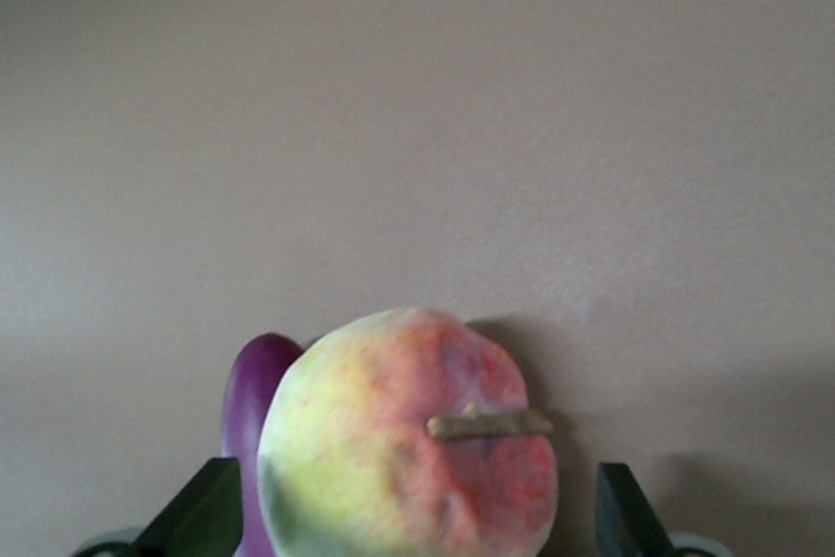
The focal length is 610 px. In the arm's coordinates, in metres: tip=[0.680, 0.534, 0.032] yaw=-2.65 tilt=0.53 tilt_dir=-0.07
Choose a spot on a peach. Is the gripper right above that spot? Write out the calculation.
Peach: at (400, 525)
Where the gripper would land: (424, 474)
Gap right in the picture ~ 0.014 m, after correcting for the viewing angle (in raw pixels, the point is left of the landing spot)
Gap up in the picture ~ -0.003 m
Picture right, in the arm's axes = (cos(yaw), sin(yaw)) = (cos(-2.65), sin(-2.65)) = (-0.882, -0.472)
Picture up, in the arm's axes = (-sin(yaw), cos(yaw)) = (0.472, -0.882)
Move = gap right * picture right + gap up * picture up = 0.014 * (-0.882, -0.472) + (-0.003) * (0.472, -0.882) = (-0.014, -0.004) m
New position = tip + move = (0.680, 0.534) + (-0.014, -0.004) = (0.666, 0.530) m
Length of the move = sqrt((-0.014)**2 + (-0.004)**2) = 0.015 m
Lined up (within 0.02 m)? 0.015 < 0.02, so yes
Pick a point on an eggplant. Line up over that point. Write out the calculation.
Eggplant: at (267, 354)
Where the gripper would land: (424, 474)
Gap right in the picture ~ -0.056 m
Gap up in the picture ~ 0.032 m
Picture right, in the arm's axes = (cos(yaw), sin(yaw)) = (cos(-2.65), sin(-2.65)) = (-0.882, -0.472)
Picture up, in the arm's axes = (-sin(yaw), cos(yaw)) = (0.472, -0.882)
Move = gap right * picture right + gap up * picture up = -0.056 * (-0.882, -0.472) + 0.032 * (0.472, -0.882) = (0.064, -0.002) m
New position = tip + move = (0.680, 0.534) + (0.064, -0.002) = (0.744, 0.532) m
Length of the move = sqrt(0.064**2 + (-0.002)**2) = 0.064 m
Lined up before the move (within 0.02 m)? 0.064 >= 0.02, so no
